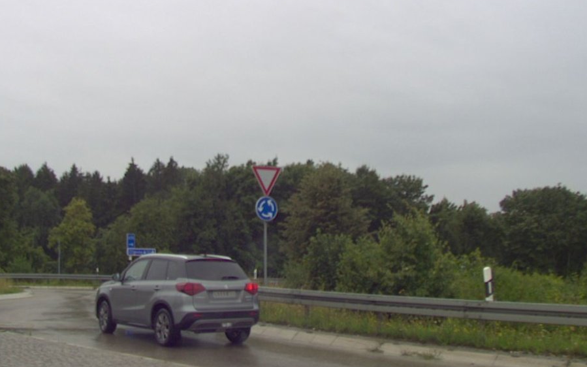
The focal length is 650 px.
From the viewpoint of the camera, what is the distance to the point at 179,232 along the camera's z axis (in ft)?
200

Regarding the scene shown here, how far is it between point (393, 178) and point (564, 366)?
67.4 metres

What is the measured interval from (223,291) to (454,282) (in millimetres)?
8019

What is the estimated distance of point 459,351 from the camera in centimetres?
1052

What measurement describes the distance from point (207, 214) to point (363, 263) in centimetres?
4500

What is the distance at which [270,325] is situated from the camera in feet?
44.3

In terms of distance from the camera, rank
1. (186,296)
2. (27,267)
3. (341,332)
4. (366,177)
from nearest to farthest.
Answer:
(186,296) → (341,332) → (27,267) → (366,177)

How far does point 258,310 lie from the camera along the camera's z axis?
11.3 m

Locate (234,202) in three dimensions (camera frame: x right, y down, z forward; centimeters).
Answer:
(-564, 170, 6154)

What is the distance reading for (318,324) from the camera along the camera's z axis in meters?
13.3

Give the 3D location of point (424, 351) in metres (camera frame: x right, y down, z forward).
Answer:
(2.12, 2.66, 10.81)

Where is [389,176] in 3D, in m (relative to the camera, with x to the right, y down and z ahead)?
(10.62, -0.62, 76.62)

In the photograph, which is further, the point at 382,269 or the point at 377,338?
the point at 382,269

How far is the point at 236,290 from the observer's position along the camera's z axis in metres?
11.0

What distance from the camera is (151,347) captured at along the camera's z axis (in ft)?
34.0

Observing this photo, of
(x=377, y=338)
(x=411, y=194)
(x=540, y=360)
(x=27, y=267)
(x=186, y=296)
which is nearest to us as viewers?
(x=540, y=360)

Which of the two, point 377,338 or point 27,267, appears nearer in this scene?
point 377,338

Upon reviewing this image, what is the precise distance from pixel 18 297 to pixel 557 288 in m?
18.9

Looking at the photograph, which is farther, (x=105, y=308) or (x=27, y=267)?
(x=27, y=267)

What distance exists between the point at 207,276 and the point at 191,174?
55.3m

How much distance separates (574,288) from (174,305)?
8673 mm

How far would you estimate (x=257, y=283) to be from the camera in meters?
11.4

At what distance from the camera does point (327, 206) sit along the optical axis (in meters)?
30.3
